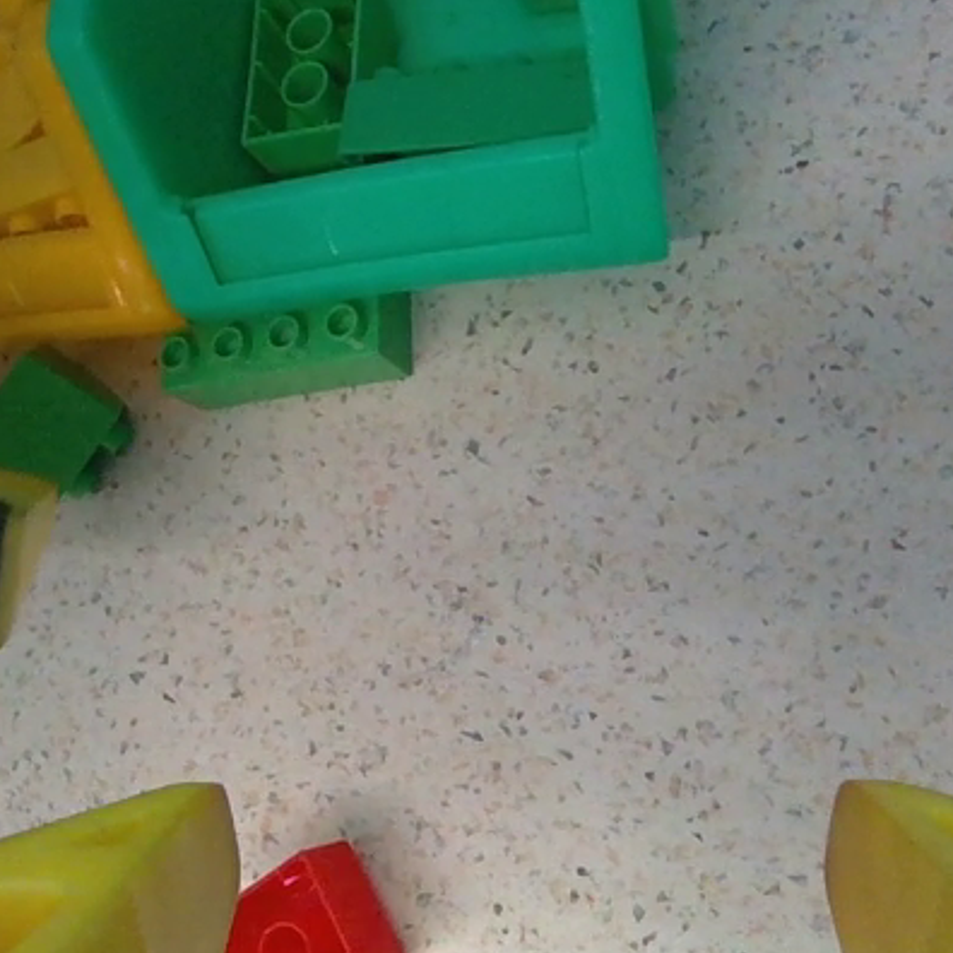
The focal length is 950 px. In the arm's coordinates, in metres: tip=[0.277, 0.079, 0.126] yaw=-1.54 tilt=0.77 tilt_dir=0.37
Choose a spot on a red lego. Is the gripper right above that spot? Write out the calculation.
Red lego: at (311, 934)
Spot straight below the gripper: (699, 774)
Error right in the image ≈ -0.079 m
Error up in the image ≈ -0.032 m
Image right, in the arm's axes = (cos(yaw), sin(yaw)) = (cos(-1.54), sin(-1.54)) = (0.031, -1.000)
Image up, in the arm's axes = (-sin(yaw), cos(yaw)) = (1.000, 0.031)
Move = error right * image right + error up * image up = -0.079 * (0.031, -1.000) + (-0.032) * (1.000, 0.031) = (-0.034, 0.078) m
New position = tip + move = (0.277, 0.079) + (-0.034, 0.078) = (0.243, 0.157) m
Distance to move = sqrt((-0.034)^2 + 0.078^2) = 0.085 m
Lined up (within 0.02 m)? 0.085 >= 0.02, so no
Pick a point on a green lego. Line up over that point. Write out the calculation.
Green lego: at (56, 424)
Spot straight below the gripper: (699, 774)
Error right in the image ≈ -0.161 m
Error up in the image ≈ 0.089 m
Image right, in the arm's axes = (cos(yaw), sin(yaw)) = (cos(-1.54), sin(-1.54)) = (0.031, -1.000)
Image up, in the arm's axes = (-sin(yaw), cos(yaw)) = (1.000, 0.031)
Move = error right * image right + error up * image up = -0.161 * (0.031, -1.000) + 0.089 * (1.000, 0.031) = (0.084, 0.164) m
New position = tip + move = (0.277, 0.079) + (0.084, 0.164) = (0.361, 0.243) m
Distance to move = sqrt(0.084^2 + 0.164^2) = 0.184 m
Lined up before moving (within 0.02 m)? 0.184 >= 0.02, so no
